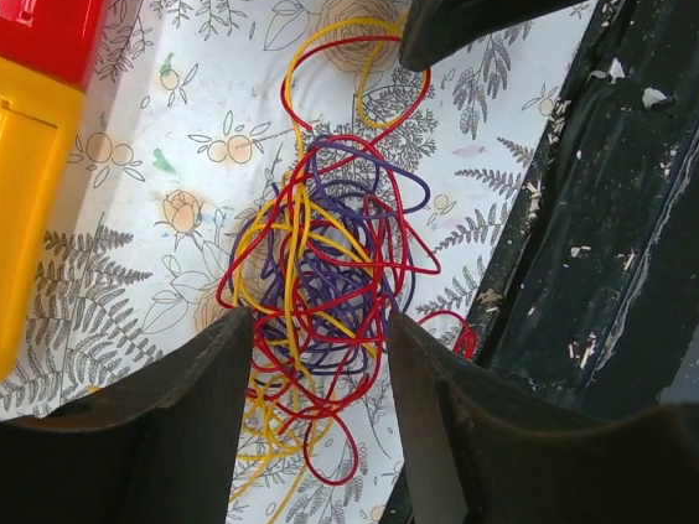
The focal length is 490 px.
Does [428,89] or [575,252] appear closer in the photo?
[428,89]

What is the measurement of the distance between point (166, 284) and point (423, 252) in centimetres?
12.6

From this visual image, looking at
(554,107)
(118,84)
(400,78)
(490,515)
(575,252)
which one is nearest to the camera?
(490,515)

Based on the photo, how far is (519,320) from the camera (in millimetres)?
276

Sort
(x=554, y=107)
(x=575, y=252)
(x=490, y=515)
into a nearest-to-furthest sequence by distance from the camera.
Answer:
(x=490, y=515)
(x=554, y=107)
(x=575, y=252)

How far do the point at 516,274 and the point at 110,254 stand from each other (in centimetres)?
20.8

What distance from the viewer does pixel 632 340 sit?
28.9cm

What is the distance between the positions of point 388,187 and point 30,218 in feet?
0.51

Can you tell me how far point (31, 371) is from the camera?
0.705ft

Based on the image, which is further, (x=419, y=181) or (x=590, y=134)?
(x=590, y=134)

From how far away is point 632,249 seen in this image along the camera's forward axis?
28.1 cm

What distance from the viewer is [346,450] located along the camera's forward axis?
10.18 inches

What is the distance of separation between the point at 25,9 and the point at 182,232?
0.10 meters

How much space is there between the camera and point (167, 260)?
221 mm

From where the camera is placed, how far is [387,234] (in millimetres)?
243

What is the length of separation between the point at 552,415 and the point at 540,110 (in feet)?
0.71

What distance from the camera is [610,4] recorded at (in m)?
0.26

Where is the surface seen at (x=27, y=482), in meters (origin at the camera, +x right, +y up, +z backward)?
(-0.029, -0.020, -0.042)

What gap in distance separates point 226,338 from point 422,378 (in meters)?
0.05

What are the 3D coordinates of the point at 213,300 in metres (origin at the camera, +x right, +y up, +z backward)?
(-0.065, -0.018, -0.229)

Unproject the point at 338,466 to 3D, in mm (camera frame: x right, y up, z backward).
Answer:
(-6, -109, -259)

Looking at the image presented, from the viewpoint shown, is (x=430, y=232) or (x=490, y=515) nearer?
(x=490, y=515)

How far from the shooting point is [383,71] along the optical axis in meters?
0.23
